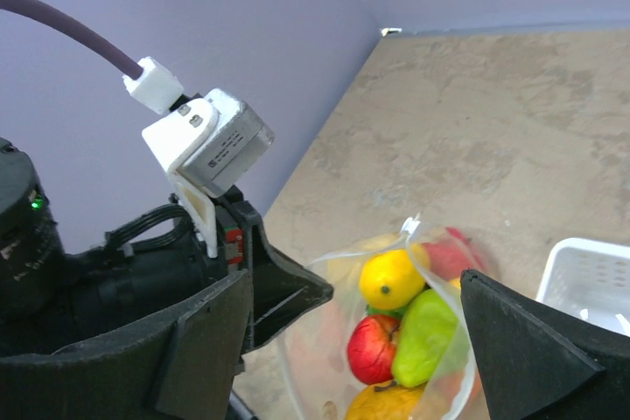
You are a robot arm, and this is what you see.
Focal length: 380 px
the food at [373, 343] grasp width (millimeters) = 44
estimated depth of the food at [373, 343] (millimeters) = 343
